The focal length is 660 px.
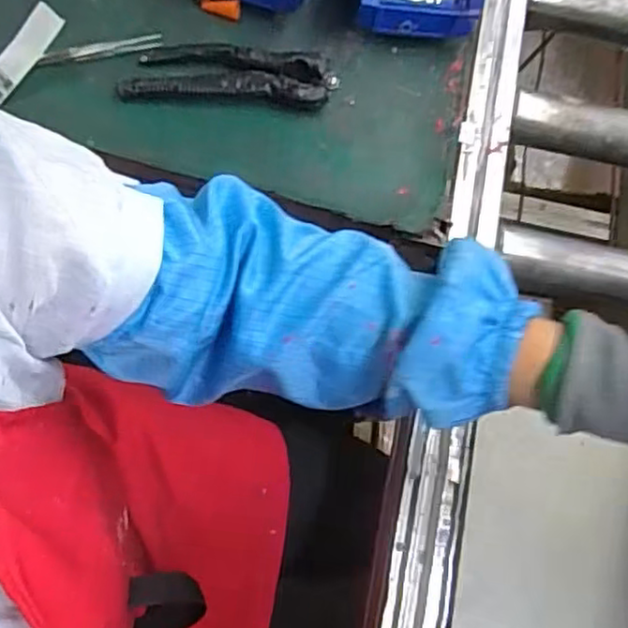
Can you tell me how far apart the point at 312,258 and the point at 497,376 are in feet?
0.352

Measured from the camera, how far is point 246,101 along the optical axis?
55.6 centimetres

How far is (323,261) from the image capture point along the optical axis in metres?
0.342

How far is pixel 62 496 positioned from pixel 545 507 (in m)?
0.345

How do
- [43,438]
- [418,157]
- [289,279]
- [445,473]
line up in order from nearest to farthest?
[43,438], [289,279], [445,473], [418,157]

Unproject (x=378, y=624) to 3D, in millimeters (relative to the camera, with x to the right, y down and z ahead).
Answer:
(42, 212, 440)

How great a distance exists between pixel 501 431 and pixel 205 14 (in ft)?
1.443

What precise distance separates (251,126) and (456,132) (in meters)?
0.172

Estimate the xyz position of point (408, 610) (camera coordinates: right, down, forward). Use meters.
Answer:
(0.063, 0.204, 0.446)

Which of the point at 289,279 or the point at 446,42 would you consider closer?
the point at 289,279

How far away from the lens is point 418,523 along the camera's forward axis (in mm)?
472

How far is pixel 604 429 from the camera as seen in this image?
0.977ft

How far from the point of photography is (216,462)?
22.41 inches

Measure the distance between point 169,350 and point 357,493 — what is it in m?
0.384

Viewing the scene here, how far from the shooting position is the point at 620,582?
1.509 ft

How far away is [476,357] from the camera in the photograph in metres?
0.311

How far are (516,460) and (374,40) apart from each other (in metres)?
0.381

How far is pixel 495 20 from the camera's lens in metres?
0.669

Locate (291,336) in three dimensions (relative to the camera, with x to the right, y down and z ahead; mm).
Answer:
(-13, 13, 332)

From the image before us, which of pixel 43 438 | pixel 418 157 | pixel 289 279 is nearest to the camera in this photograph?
pixel 43 438

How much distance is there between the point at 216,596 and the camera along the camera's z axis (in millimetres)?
559

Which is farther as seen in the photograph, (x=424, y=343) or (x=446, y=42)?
(x=446, y=42)
